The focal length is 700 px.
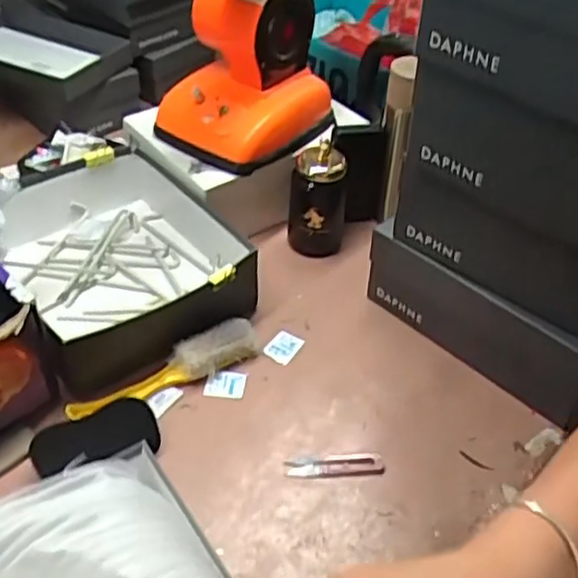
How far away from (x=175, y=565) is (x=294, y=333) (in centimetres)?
40.2

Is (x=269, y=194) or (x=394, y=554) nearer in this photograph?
(x=394, y=554)

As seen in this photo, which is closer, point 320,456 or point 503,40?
point 503,40

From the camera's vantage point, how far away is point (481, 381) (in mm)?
821

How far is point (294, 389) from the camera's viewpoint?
807 mm

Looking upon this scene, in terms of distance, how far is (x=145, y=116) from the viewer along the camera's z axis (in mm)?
1004

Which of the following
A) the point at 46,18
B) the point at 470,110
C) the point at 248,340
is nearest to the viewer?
the point at 470,110

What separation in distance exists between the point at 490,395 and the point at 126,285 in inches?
18.64

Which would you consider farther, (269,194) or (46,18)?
(46,18)

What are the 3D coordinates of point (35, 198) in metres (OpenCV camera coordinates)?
(-0.349, -0.124, 0.971)

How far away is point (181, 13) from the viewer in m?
1.210

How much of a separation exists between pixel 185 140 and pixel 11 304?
367mm

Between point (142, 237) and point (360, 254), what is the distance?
30.4 centimetres

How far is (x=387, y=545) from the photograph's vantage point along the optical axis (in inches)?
26.27

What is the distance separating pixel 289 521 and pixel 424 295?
1.035 feet

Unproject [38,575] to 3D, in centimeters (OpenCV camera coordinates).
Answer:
(-18.1, 20.8, 50.7)

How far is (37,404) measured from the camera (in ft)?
2.533

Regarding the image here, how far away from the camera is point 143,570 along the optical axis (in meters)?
0.496

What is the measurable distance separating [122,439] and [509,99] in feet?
1.658

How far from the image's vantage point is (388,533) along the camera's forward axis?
0.673m

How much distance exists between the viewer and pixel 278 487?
28.18 inches

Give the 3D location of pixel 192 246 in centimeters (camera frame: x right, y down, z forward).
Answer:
(-13.2, -5.8, 96.7)

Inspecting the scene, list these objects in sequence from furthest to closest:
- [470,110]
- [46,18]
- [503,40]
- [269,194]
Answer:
[46,18] > [269,194] > [470,110] > [503,40]
